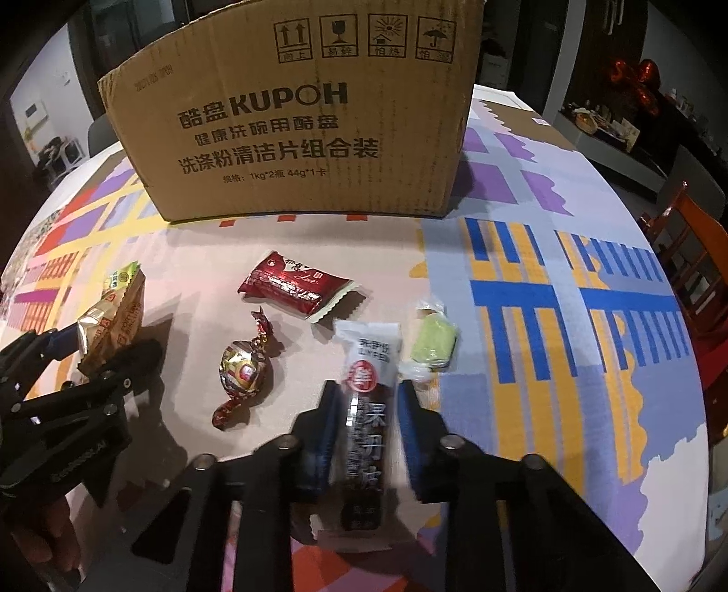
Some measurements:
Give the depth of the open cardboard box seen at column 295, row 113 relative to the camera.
The depth is 117 mm.

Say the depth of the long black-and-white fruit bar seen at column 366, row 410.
Around 108 mm.

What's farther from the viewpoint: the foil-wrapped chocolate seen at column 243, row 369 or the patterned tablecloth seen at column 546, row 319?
The patterned tablecloth is more distant.

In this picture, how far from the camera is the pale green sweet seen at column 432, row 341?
131 mm or so.

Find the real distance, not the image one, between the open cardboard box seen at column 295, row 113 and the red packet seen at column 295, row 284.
~93 mm

